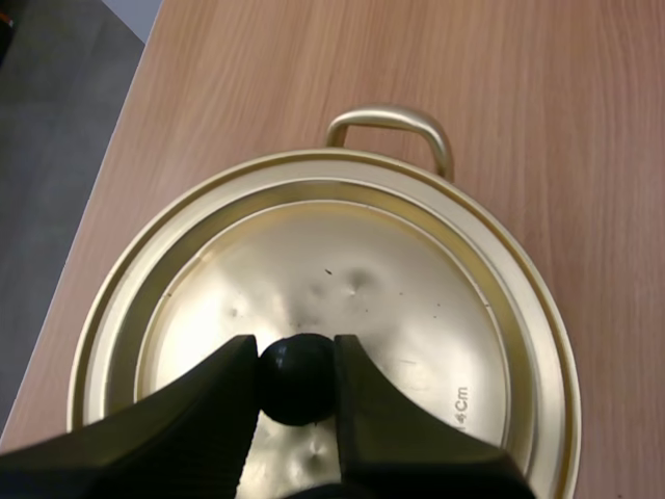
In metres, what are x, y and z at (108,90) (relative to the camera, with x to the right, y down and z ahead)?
(-0.779, -0.531, 1.348)

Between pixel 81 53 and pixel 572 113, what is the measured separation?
5.691ft

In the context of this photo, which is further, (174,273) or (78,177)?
(78,177)

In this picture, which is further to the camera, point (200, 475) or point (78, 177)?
point (78, 177)

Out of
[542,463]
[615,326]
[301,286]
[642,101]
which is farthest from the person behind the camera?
[642,101]

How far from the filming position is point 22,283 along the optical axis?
1.226m

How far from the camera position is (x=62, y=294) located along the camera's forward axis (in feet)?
0.889

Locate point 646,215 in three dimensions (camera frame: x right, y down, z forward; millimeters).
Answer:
(152, -16, 198)

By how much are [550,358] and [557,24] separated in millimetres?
215

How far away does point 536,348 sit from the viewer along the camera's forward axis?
0.404 feet

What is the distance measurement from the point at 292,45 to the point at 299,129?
7.1 centimetres

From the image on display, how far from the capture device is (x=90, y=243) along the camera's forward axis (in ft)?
0.912

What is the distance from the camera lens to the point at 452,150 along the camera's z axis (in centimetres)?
23.3

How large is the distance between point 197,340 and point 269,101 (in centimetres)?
18.8

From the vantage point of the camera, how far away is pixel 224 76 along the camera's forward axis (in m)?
0.293

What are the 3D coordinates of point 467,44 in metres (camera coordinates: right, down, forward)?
(0.079, -0.128, 0.250)

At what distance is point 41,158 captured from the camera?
135.1 cm

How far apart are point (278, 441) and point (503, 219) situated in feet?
0.514

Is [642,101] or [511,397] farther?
[642,101]

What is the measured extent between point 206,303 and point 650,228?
0.685 ft

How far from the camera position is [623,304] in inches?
7.47

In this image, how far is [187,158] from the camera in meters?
0.279

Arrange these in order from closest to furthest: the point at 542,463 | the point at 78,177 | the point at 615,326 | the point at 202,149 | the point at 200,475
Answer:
1. the point at 200,475
2. the point at 542,463
3. the point at 615,326
4. the point at 202,149
5. the point at 78,177
